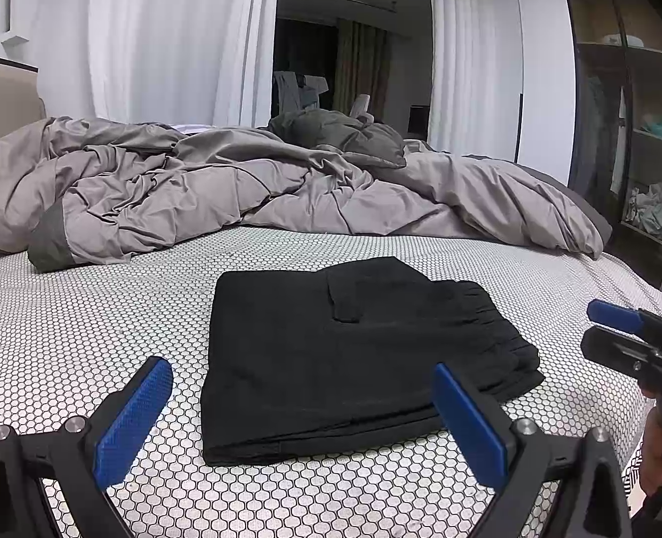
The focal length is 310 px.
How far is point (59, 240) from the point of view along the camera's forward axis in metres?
0.43

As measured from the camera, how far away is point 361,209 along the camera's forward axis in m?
0.73

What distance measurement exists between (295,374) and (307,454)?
0.09 meters

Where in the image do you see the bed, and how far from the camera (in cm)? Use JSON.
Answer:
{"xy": [58, 335], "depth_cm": 28.5}

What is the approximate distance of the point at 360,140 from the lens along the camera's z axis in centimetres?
86.7

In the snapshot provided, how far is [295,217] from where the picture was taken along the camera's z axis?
2.356ft

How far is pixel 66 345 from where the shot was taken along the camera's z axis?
274 mm

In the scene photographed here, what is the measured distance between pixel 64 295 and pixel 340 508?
50.8 cm

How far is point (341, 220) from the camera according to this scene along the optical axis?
723 millimetres

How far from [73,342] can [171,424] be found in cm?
20.6

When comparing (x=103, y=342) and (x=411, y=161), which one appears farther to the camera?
(x=411, y=161)

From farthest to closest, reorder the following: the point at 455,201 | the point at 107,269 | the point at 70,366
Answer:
the point at 455,201, the point at 107,269, the point at 70,366

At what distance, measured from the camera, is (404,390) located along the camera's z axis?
27.7cm

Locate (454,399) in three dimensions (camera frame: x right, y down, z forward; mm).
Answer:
(46, 46, 98)

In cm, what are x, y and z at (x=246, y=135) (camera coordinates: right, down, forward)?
(-22.7, -37.2, 77.8)

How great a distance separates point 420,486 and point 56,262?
0.69 m

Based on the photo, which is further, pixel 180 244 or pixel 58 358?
pixel 180 244

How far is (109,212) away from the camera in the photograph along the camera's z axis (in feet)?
1.78
